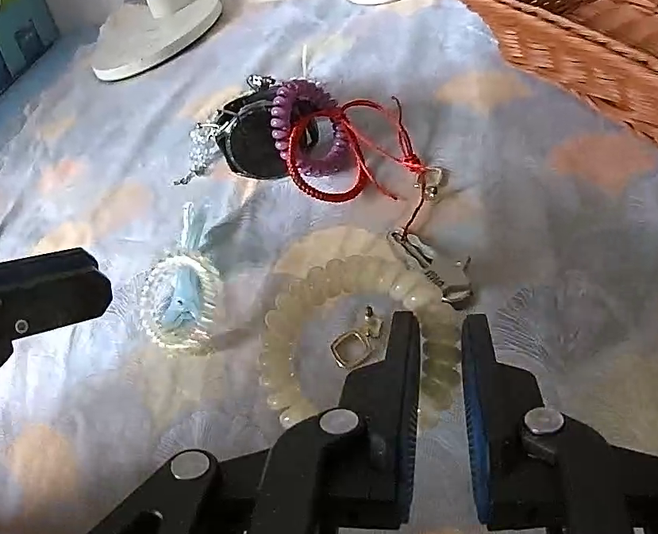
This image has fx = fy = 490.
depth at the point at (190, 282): 0.236 meters
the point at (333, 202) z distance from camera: 0.240 meters
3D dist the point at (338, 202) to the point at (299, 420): 0.137 meters
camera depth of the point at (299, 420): 0.128 meters
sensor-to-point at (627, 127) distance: 0.224 meters
